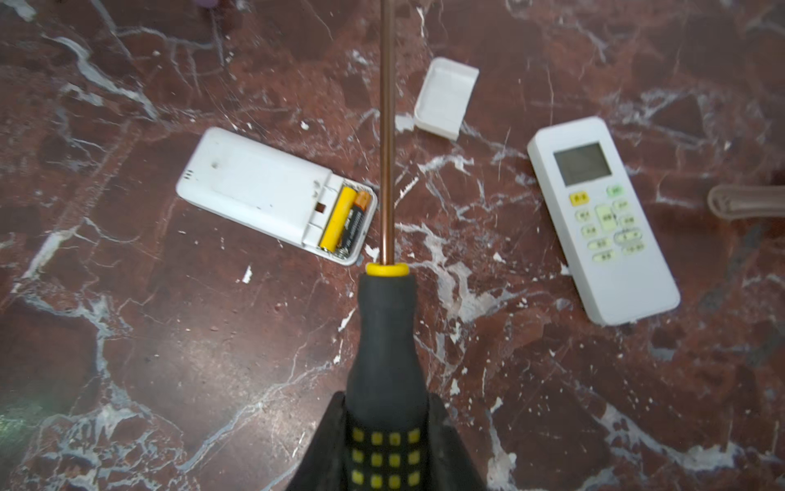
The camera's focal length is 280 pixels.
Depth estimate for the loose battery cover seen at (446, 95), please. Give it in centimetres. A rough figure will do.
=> Approximately 22cm.
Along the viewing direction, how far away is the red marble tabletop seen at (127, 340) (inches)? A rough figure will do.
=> That's 7in.
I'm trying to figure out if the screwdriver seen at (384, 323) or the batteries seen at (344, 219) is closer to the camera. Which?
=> The screwdriver is closer.
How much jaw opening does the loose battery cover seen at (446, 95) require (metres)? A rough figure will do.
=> Probably around 0.04m.
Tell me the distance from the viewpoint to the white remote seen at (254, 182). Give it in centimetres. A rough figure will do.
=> The white remote seen at (254, 182) sits about 19cm away.
